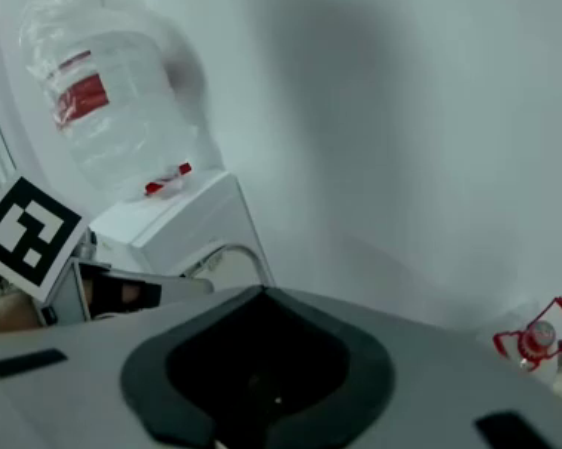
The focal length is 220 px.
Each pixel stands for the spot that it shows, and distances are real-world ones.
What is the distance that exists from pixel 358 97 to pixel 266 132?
184 millimetres

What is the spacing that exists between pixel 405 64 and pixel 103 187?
22.73 inches

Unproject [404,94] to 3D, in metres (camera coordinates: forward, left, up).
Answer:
(0.275, -0.189, 0.189)

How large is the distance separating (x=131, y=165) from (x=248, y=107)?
9.53 inches

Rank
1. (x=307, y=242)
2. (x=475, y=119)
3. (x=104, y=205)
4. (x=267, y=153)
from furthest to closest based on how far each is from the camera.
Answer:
(x=104, y=205)
(x=307, y=242)
(x=267, y=153)
(x=475, y=119)

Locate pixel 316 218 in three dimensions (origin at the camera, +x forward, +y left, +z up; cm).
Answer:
(49.2, -7.8, 1.2)

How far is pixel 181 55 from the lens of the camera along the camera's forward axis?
0.355m

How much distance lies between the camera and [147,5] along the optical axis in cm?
29.6

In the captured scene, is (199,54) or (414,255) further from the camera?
(414,255)

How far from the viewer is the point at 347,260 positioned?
0.536 m

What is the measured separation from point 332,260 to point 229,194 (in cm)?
29.6

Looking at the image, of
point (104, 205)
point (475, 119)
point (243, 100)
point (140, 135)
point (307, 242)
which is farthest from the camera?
point (104, 205)

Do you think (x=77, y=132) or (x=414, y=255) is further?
(x=414, y=255)

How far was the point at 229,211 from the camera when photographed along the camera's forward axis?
0.496 meters

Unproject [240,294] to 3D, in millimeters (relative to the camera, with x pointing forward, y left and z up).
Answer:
(103, 18, -33)

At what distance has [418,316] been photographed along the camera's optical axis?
570 mm

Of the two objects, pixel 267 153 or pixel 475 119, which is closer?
pixel 475 119

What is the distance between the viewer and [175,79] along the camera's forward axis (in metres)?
0.395

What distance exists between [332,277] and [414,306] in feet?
0.768

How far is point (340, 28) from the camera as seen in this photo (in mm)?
247

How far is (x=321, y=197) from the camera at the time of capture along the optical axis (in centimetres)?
45.3

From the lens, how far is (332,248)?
52.8cm

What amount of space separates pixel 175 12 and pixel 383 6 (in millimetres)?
391
